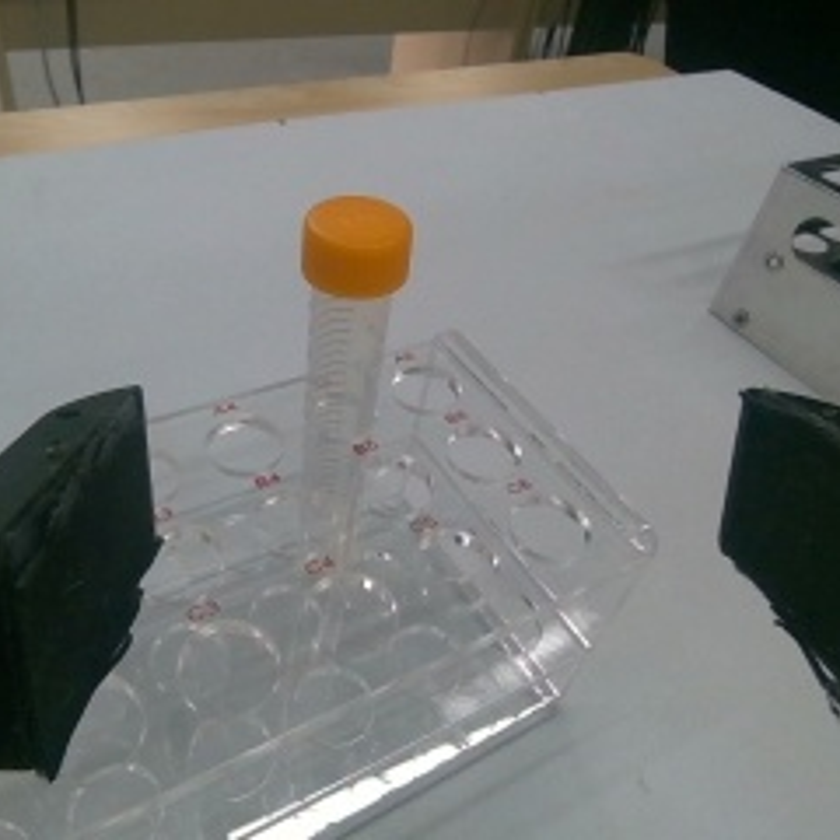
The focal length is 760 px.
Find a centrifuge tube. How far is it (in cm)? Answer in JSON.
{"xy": [358, 229], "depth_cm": 14.1}
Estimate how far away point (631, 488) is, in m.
0.270
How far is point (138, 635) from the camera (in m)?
0.136
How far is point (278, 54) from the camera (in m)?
2.394
